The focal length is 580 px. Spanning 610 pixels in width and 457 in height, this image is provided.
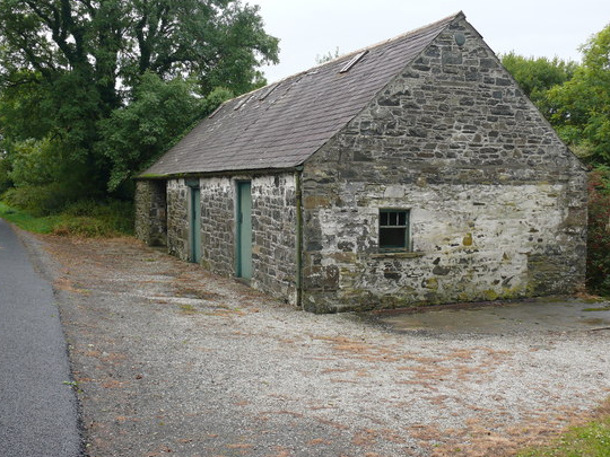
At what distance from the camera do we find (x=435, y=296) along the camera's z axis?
12164 millimetres

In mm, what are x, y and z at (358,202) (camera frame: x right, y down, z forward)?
(1051, -511, 11427)

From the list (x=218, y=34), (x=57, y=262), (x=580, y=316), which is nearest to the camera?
(x=580, y=316)

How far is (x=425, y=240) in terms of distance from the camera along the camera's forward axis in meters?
12.1

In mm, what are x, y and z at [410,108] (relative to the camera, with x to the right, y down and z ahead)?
(2133, -2421, 11754)

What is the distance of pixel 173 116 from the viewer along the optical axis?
2369 centimetres

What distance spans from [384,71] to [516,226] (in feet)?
14.7

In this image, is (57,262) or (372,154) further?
(57,262)

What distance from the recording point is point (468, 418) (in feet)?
19.8

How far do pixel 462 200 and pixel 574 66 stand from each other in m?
25.5

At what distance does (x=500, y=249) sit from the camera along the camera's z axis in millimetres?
12791

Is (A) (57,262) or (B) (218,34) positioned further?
(B) (218,34)

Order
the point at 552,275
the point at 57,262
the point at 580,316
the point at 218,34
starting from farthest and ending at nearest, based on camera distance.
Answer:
the point at 218,34 → the point at 57,262 → the point at 552,275 → the point at 580,316

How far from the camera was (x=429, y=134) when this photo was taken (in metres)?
12.0

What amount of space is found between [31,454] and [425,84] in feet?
32.2

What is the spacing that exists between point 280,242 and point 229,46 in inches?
751

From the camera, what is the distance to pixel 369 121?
37.4ft

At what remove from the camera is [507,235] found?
12.8 metres

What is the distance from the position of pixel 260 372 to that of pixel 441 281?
19.7 feet

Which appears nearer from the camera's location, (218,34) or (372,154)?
(372,154)

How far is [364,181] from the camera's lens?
11.4 metres

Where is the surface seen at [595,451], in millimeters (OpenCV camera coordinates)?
(2562, 1970, 5212)

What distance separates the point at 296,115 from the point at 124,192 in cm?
1642
